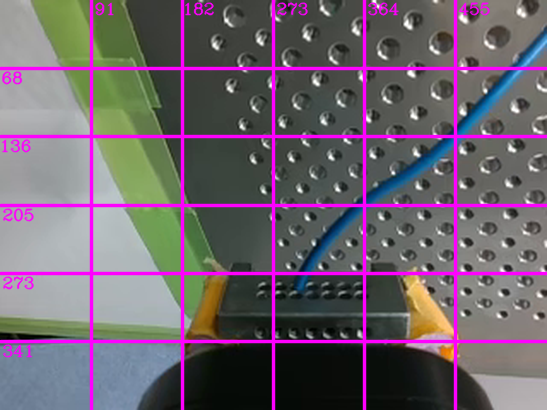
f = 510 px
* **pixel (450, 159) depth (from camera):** 23.4 cm.
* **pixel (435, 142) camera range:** 23.0 cm.
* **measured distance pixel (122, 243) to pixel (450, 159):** 21.4 cm.
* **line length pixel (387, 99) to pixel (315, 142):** 4.2 cm.
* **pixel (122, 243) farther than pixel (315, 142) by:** 9.3 cm.
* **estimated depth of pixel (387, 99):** 22.2 cm.
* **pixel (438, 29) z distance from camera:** 19.6 cm.
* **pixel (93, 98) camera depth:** 26.0 cm.
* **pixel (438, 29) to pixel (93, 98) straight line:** 16.5 cm.
